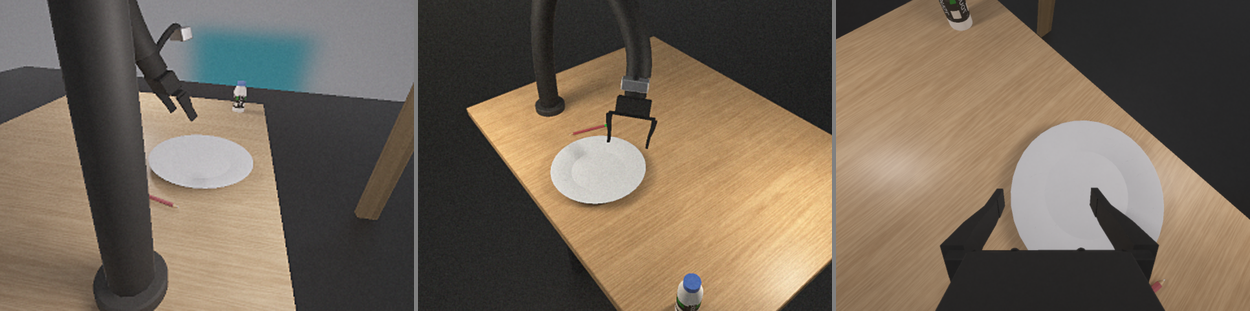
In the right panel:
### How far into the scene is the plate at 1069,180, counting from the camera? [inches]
About 9.8 in.

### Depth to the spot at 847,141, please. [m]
About 0.237 m.

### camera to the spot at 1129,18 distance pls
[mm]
About 1630 mm.

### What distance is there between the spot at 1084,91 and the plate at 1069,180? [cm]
About 17.4 cm.

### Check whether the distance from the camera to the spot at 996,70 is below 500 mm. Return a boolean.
True

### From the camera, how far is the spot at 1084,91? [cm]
About 29.7 cm.

